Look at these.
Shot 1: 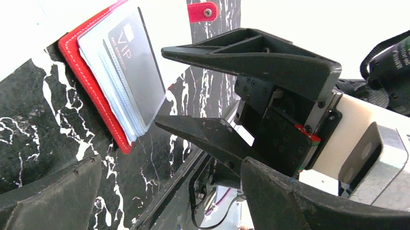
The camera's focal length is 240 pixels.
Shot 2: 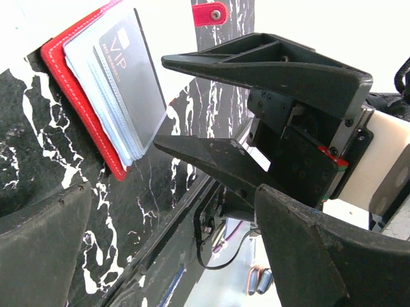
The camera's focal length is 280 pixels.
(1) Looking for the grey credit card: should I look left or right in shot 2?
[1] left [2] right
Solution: 1
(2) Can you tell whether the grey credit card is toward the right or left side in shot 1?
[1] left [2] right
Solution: 1
